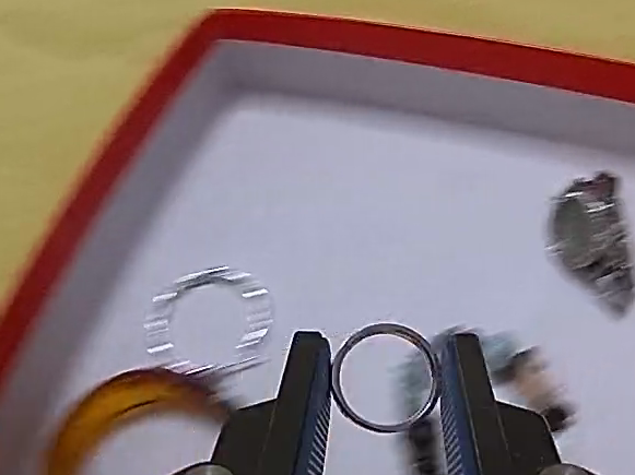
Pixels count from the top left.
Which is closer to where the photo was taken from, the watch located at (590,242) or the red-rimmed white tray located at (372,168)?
the watch
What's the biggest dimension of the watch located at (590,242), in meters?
0.037 meters
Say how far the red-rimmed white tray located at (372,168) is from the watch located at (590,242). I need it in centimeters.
8.2 centimeters
